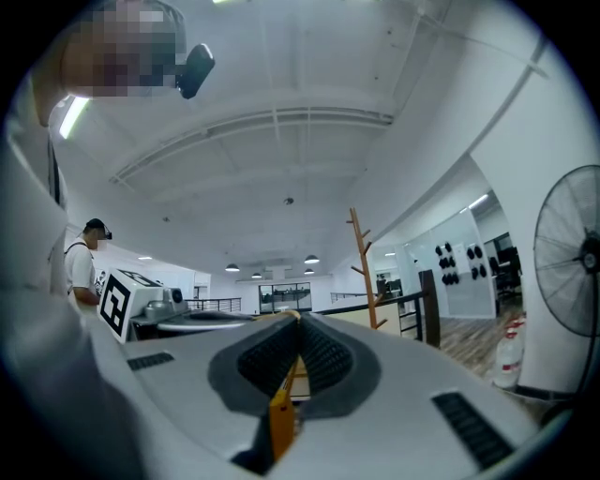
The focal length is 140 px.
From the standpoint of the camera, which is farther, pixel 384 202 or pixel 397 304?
pixel 384 202

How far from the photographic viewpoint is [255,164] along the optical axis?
8.334 ft

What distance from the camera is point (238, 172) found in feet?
8.731

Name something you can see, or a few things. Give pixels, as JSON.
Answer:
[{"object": "yellow strip", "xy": [280, 413]}, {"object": "coat rack", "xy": [367, 274]}]

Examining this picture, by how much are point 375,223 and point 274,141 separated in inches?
98.14

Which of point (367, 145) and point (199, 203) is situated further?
point (199, 203)

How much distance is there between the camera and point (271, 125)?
1648mm

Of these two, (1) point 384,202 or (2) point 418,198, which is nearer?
(2) point 418,198

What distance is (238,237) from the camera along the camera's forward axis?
488.3 centimetres

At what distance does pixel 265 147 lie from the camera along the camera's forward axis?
222.7cm

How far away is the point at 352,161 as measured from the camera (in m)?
2.734

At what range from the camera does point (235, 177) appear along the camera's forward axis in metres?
2.699

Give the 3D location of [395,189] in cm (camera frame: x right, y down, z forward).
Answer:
(149.7, -81.6, 195.6)

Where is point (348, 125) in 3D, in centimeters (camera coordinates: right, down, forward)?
(77.4, -192.1, 190.4)

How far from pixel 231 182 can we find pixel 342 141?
2.421 m

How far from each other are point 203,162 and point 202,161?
41 mm

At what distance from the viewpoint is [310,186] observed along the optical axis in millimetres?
3254

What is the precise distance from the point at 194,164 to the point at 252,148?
1.234 m
